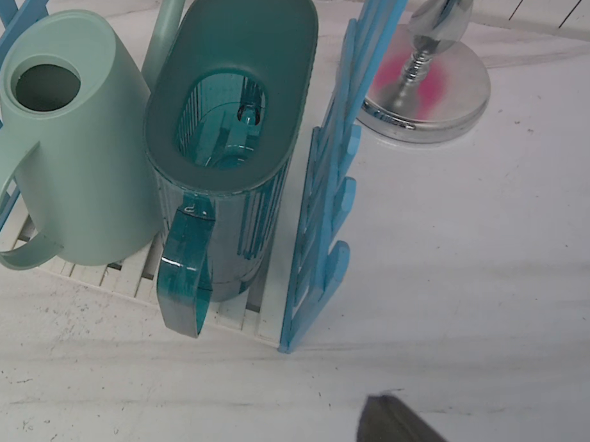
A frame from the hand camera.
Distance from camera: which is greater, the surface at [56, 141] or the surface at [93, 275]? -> the surface at [93, 275]
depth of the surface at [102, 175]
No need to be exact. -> 28 centimeters
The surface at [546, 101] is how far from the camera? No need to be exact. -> 56 centimeters
